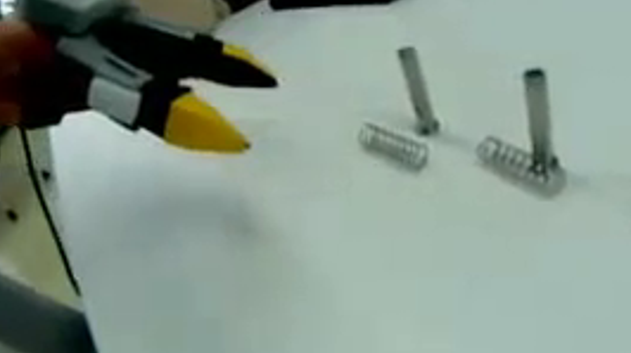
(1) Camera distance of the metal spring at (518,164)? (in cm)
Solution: roughly 26.3 cm
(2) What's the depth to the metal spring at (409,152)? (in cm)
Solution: roughly 30.0 cm
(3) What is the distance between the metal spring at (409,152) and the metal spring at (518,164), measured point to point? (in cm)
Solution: roughly 6.9 cm
